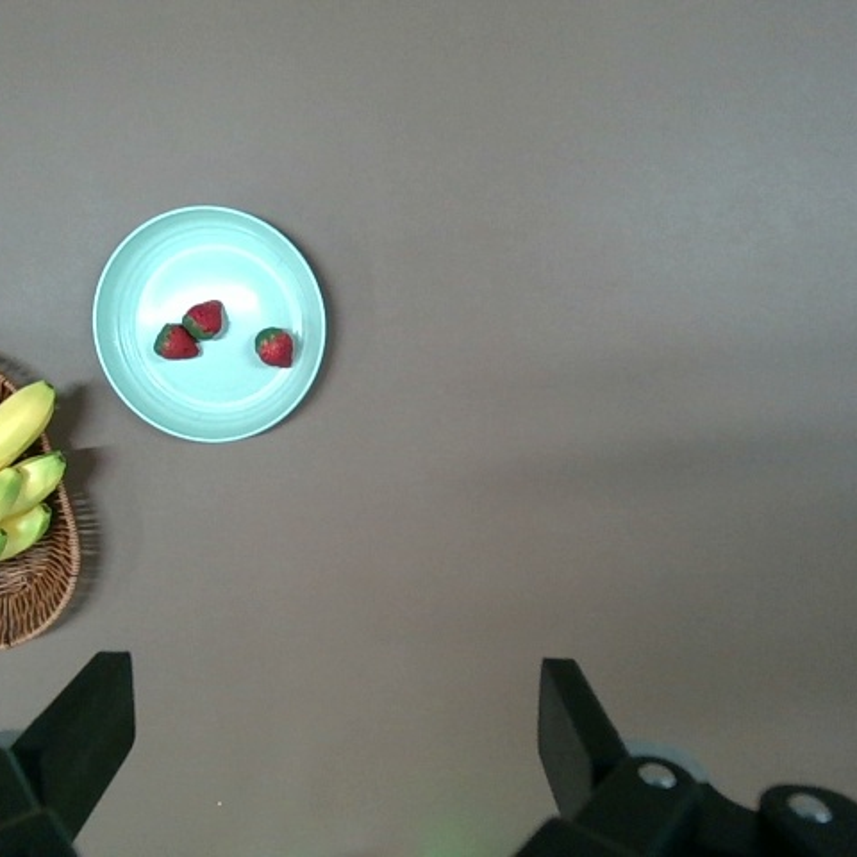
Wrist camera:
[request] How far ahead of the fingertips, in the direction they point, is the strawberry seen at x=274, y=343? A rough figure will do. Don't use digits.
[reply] Four hundred twenty-six millimetres
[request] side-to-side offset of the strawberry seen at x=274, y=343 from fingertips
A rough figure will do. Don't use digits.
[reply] Eighty millimetres left
